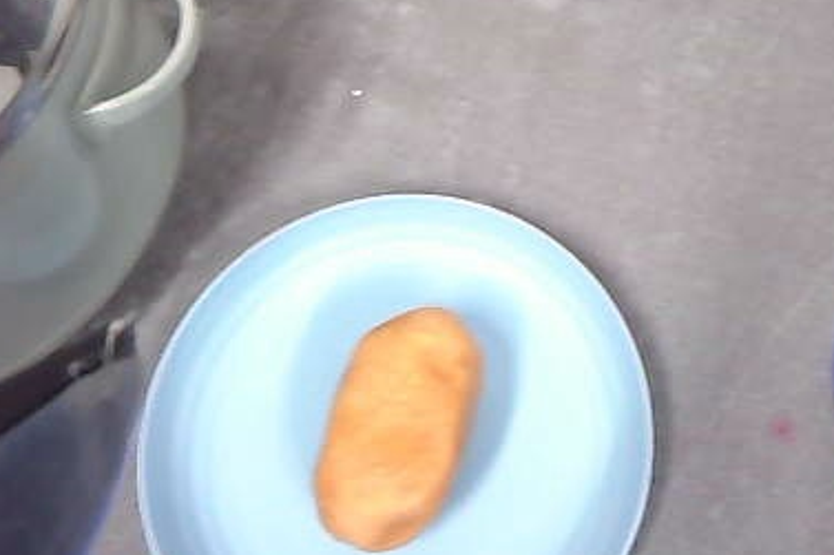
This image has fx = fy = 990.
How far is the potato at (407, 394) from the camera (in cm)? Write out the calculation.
Real size ≈ 8.9 cm
Opposite edges: (360, 546), (435, 308)
Apparent size = √((435 - 360)² + (546 - 308)²) = 250 px
Distance = focal length · real size / apparent size = 990 · 8.9 / 250 = 35.2 cm
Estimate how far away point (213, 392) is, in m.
0.41
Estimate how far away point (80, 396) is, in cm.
10.6
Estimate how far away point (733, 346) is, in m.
0.43
